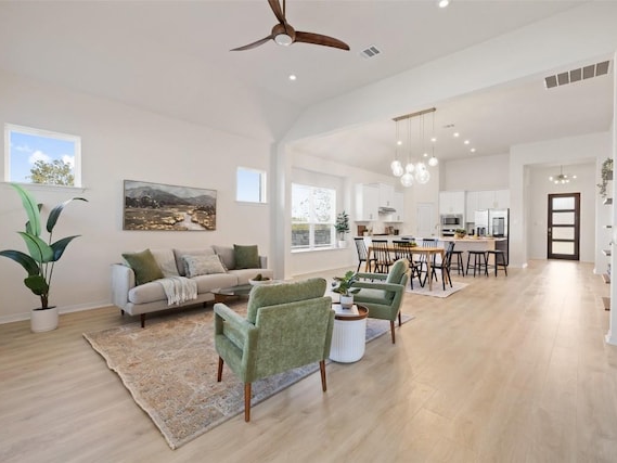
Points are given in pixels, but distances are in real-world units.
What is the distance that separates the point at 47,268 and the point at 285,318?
4.05 metres

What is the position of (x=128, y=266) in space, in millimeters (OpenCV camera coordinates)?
(-2448, 473, 4219)

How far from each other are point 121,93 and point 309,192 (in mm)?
4884

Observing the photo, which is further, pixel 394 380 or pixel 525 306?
pixel 525 306

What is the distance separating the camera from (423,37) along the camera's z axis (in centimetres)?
386

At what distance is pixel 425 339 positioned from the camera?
3.38 m

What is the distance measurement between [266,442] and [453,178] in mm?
11340

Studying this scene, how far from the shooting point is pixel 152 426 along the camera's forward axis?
199 centimetres

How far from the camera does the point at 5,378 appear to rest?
2.61m

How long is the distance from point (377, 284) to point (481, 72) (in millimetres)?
3079

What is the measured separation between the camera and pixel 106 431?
196cm

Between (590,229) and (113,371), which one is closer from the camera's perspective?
(113,371)

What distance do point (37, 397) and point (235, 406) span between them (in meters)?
1.54

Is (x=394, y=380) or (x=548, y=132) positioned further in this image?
(x=548, y=132)

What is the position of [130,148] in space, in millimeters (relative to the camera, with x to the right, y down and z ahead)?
(-2901, -1367, 5060)

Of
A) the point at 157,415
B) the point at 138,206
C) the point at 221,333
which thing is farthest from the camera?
the point at 138,206

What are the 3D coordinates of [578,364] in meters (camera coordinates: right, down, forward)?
(2.49, 1.23, 2.73)

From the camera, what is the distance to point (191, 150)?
19.1 feet

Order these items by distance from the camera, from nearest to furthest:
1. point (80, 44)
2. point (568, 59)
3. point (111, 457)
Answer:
point (111, 457) < point (568, 59) < point (80, 44)

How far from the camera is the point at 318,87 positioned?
5.41m

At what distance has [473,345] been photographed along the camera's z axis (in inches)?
127

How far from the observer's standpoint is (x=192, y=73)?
15.8 feet

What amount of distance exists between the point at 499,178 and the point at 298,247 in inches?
289
